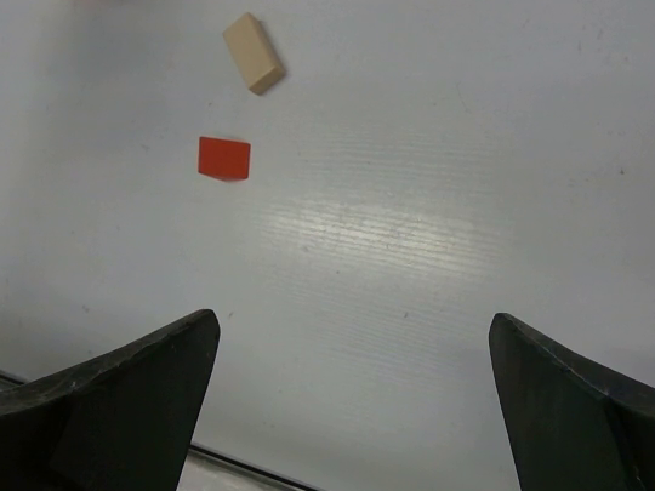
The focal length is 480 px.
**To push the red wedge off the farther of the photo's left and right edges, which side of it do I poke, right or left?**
left

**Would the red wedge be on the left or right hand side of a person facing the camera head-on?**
right

